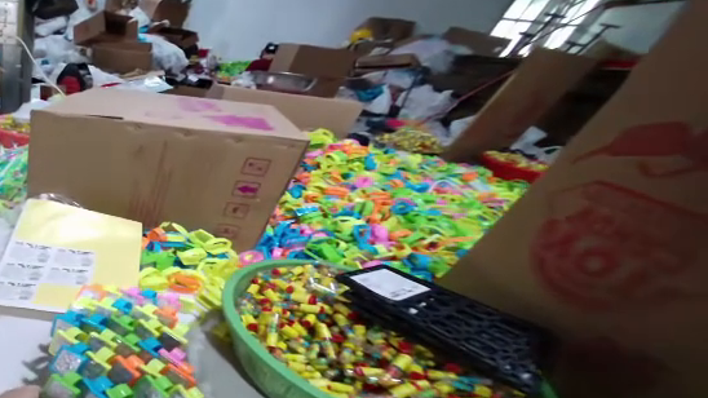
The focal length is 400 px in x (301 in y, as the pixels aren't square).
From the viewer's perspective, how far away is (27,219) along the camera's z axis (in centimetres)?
58.7

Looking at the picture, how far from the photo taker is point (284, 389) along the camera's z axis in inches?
18.74

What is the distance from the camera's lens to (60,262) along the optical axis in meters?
0.566

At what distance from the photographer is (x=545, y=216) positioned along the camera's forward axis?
79.9 cm

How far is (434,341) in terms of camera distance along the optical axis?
22.75 inches

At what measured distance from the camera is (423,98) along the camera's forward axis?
14.970 ft

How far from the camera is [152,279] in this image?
662 mm

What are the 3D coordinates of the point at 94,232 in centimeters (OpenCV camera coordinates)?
(-41.7, 7.1, 65.0)

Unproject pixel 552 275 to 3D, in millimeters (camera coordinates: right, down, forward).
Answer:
(222, 135, 747)

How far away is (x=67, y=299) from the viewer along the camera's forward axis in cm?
49.9

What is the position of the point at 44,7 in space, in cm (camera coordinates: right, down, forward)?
(-90.2, -87.9, 113.2)

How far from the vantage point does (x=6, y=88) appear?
45.49 inches
